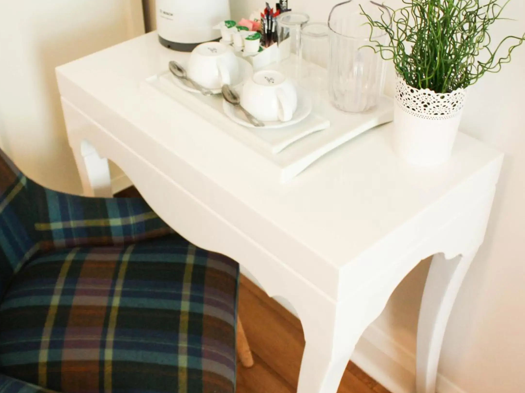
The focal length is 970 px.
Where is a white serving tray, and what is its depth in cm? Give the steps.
Position in the image: (292, 137)
Edge pixels: (142, 83), (390, 120)
Size in the image = √((390 - 142)² + (120 - 83)²) = 251 px
True size ≈ 38.9 cm
Depth = focal length × true size / size in the image = 970 × 38.9 / 251 = 150.3 cm
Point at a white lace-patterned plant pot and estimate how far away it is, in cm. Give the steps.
Position in the image: (425, 123)
Edge pixels: (420, 165), (430, 90)
Size in the image = √((430 - 420)² + (165 - 90)²) = 76 px
True size ≈ 10.9 cm
Depth = focal length × true size / size in the image = 970 × 10.9 / 76 = 139.1 cm
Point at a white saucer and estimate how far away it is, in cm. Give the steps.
Position in the image: (273, 125)
Edge pixels: (226, 115), (312, 106)
Size in the image = √((312 - 226)² + (115 - 106)²) = 86 px
True size ≈ 13.7 cm
Depth = focal length × true size / size in the image = 970 × 13.7 / 86 = 154.5 cm
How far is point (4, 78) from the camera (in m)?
2.003
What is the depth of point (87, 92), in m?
1.693
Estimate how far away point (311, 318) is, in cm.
138.6
